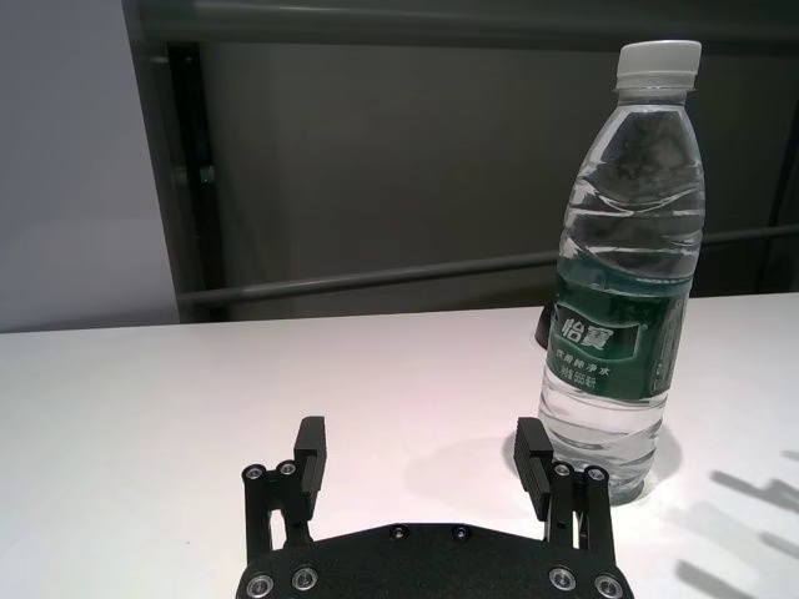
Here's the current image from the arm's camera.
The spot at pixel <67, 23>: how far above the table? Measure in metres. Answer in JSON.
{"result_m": 0.257}
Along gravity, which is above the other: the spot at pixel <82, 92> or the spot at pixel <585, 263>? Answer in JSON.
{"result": "spot at pixel <82, 92>"}
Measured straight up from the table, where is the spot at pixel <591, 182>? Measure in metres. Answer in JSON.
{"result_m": 0.162}
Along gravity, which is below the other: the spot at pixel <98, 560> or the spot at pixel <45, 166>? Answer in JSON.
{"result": "spot at pixel <98, 560>"}
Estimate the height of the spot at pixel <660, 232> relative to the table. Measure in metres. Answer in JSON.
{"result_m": 0.145}
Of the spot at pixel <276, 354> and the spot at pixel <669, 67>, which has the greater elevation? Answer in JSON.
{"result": "spot at pixel <669, 67>"}
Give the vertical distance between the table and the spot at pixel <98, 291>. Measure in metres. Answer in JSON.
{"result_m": 0.033}
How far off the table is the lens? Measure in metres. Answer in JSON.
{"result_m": 0.193}
